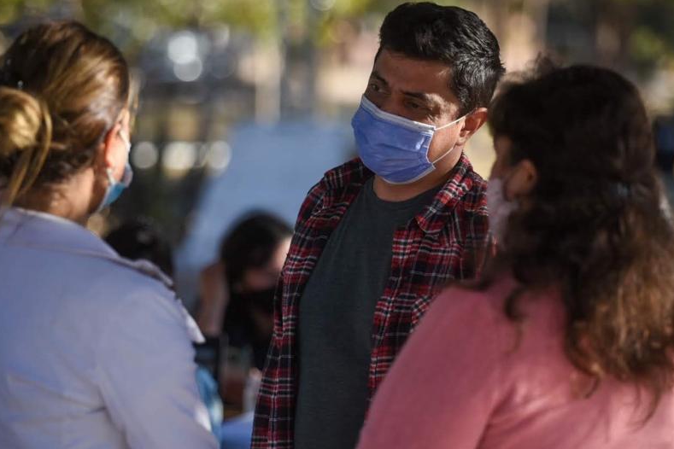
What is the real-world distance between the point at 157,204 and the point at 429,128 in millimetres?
19310

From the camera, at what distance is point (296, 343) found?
514cm

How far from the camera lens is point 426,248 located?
15.7 feet

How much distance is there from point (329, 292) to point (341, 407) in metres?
0.25

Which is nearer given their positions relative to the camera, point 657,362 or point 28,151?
point 657,362

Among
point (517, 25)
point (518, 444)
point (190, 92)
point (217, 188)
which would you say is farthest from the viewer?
point (517, 25)

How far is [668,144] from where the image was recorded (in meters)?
41.2

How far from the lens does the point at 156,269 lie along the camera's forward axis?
4642 mm

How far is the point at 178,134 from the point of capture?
44128mm

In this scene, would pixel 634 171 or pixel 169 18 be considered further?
pixel 169 18

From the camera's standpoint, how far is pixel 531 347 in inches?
145

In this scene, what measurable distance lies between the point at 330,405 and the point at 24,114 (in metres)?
0.93

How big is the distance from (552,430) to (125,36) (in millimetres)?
23432

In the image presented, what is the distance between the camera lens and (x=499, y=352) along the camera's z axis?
3.67 meters

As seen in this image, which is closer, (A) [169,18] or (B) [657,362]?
(B) [657,362]

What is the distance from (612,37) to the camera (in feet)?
210

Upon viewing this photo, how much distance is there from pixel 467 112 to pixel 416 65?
191 mm

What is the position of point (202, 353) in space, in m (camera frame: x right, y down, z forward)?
(-0.46, 0.44, 8.09)

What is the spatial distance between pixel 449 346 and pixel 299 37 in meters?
43.5

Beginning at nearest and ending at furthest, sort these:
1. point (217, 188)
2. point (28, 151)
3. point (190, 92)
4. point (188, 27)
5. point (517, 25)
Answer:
point (28, 151) < point (217, 188) < point (188, 27) < point (190, 92) < point (517, 25)

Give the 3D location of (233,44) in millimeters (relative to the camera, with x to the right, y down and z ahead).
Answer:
(-3176, -5525, 73730)

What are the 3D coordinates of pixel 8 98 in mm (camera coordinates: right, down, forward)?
(-621, -239, 4542)

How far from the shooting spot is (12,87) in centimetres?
472
